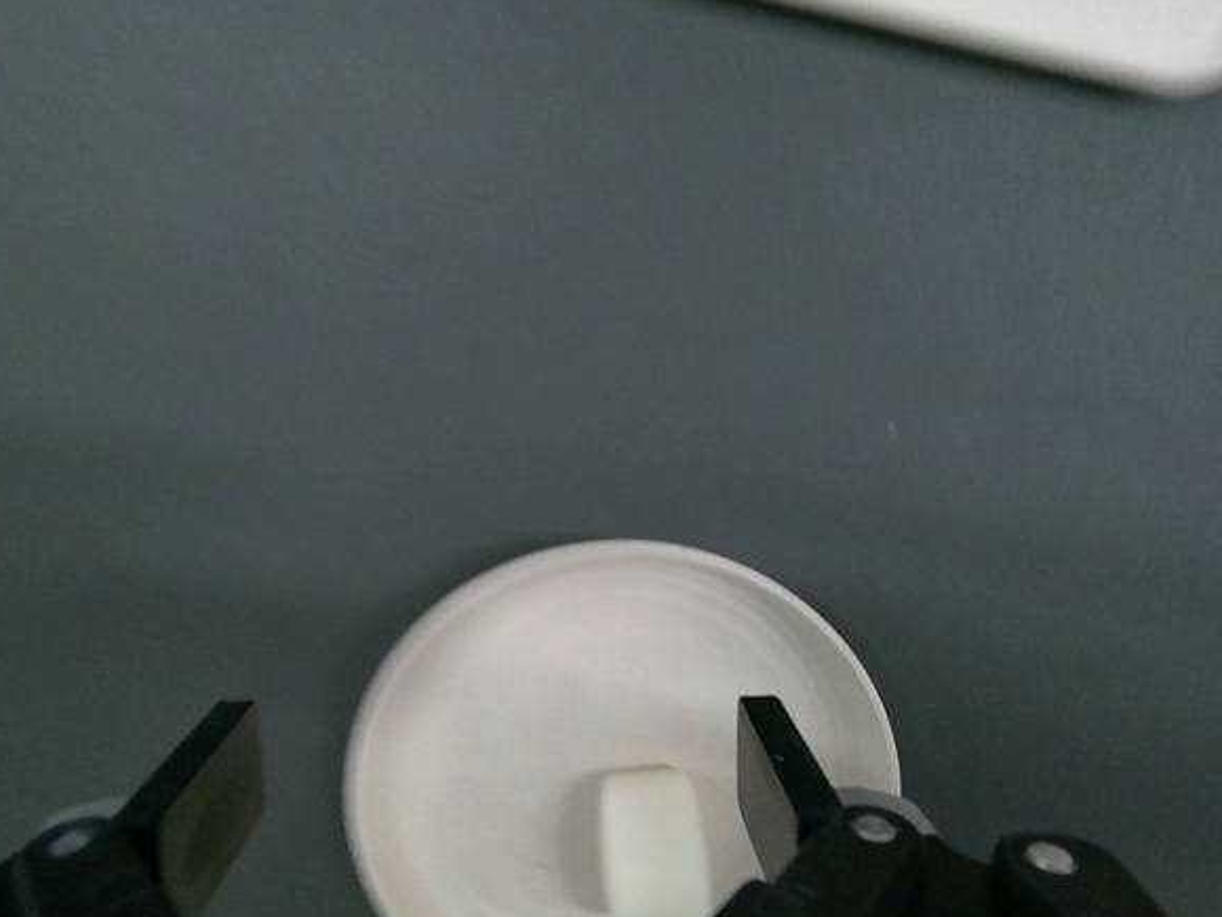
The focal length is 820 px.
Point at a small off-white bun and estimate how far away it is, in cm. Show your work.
Position in the image: (647, 837)
Edges: (601, 861), (706, 849)
Size in pixels = √((706 − 601)² + (861 − 849)²) = 106 px
True size ≈ 3.7 cm
Distance = focal length × true size / size in pixels = 820 × 3.7 / 106 = 28.6 cm
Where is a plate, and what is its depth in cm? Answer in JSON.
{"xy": [527, 698], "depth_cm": 31.4}
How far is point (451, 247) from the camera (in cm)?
28.9
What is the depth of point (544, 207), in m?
0.29
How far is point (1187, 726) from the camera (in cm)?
31.3
